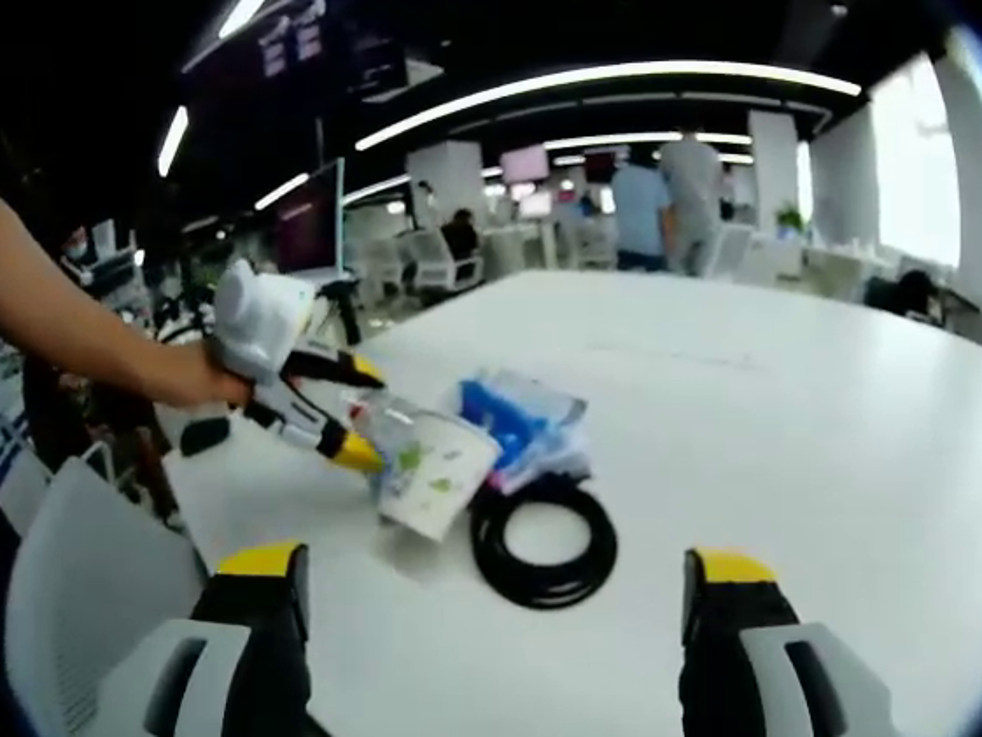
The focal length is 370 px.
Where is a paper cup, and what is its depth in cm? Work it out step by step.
Location: (440, 470)
Opposite edges: (410, 528), (464, 420)
Size in the image = sqrt((464 - 410)^2 + (528 - 420)^2) = 121 px
Actual size: about 8.4 cm
Depth = focal length * actual size / size in the image = 370 * 8.4 / 121 = 25.7 cm
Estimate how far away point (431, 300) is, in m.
3.363
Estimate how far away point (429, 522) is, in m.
0.237
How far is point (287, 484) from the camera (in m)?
0.346
